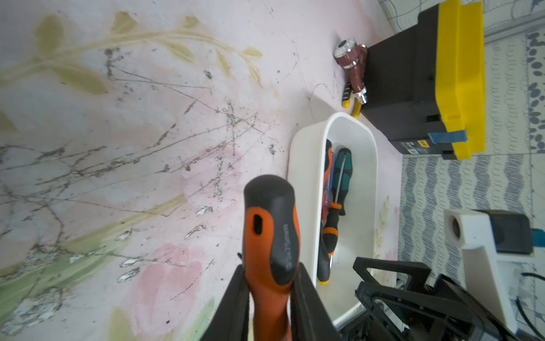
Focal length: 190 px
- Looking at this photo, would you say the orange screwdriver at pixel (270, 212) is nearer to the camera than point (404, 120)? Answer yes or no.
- yes
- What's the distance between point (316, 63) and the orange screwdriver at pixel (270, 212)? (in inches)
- Roughly 12.4in in a straight line.
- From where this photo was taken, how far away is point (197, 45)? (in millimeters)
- I'd say 189mm.
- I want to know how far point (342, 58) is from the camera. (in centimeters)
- Looks like 34.2cm.
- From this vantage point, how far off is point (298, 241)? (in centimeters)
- Estimated at 7.7cm.
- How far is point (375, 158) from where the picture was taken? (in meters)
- Roughly 0.319m from the viewpoint.
